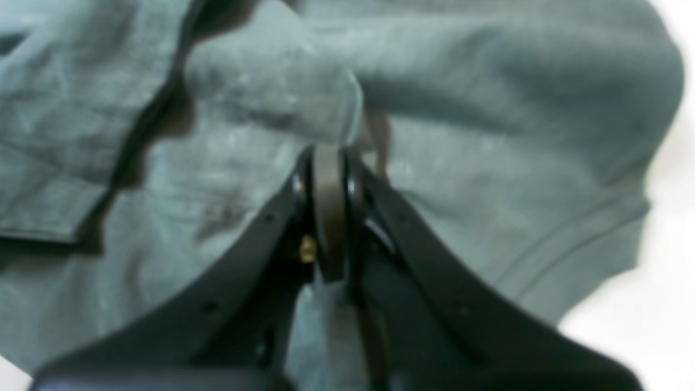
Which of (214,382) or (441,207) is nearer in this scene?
(214,382)

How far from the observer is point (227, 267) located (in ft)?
0.217

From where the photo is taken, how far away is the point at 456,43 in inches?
4.46

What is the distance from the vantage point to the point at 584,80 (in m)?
0.108

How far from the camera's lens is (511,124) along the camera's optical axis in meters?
0.121

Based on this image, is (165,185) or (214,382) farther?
(165,185)

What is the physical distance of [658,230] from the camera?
12.5 cm

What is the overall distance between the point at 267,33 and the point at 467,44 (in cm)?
7.8

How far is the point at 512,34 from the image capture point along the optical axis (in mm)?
109

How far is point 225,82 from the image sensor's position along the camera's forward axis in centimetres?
13.2

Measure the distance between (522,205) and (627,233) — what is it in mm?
38

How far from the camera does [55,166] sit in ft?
0.431

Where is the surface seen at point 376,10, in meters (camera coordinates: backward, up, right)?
(-0.143, 0.081, 0.013)

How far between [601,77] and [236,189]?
0.135m

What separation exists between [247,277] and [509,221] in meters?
0.097

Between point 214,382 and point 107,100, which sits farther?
point 107,100

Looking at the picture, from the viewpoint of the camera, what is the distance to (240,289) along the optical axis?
61mm

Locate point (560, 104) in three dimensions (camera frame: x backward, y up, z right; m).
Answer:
(-0.113, 0.032, 0.074)

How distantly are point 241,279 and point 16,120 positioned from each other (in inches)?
5.59

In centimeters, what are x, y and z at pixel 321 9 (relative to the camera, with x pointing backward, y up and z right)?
(-14.2, 8.2, -1.2)

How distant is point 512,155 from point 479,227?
1.21 inches
